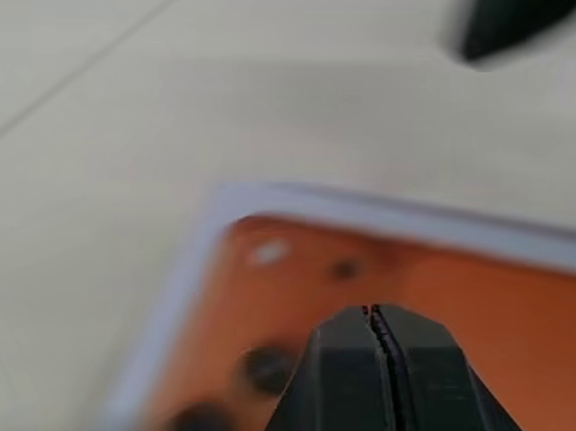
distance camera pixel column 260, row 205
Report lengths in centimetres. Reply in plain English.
The distance between the lens and pixel column 260, row 205 is 24.6 centimetres.
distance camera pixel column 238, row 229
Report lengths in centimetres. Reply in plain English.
The distance between the lens and pixel column 238, row 229 is 23.6 centimetres.
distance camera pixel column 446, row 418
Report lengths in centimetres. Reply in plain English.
The distance between the lens and pixel column 446, row 418 is 6.5 centimetres.
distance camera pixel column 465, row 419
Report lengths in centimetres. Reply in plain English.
The distance between the lens and pixel column 465, row 419 is 6.5 centimetres.
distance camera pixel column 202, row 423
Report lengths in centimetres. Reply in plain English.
The distance between the lens and pixel column 202, row 423 is 17.4 centimetres.
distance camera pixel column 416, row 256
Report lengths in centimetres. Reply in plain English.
The distance between the lens and pixel column 416, row 256 is 22.2 centimetres.
